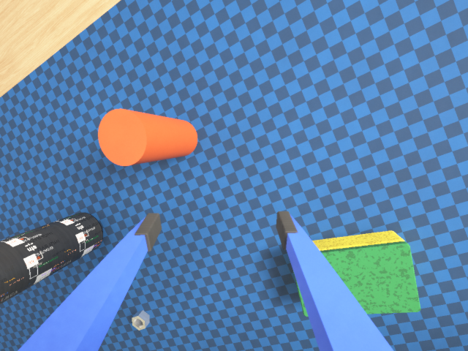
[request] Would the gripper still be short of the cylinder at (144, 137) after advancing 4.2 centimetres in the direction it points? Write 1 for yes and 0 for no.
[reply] 0
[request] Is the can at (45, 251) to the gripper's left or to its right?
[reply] left
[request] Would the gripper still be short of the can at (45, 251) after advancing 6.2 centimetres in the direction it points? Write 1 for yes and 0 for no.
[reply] 0
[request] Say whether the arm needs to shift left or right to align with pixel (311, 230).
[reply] right
